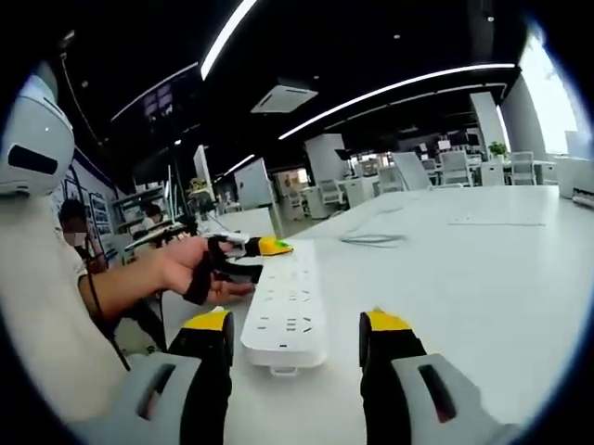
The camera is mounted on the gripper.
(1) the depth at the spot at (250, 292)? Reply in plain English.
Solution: From the lens, the spot at (250, 292) is about 30.4 cm away.
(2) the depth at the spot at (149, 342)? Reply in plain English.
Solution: From the lens, the spot at (149, 342) is about 102.1 cm away.
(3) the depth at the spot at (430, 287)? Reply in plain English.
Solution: From the lens, the spot at (430, 287) is about 20.3 cm away.
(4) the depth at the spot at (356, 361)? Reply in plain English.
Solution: From the lens, the spot at (356, 361) is about 14.0 cm away.
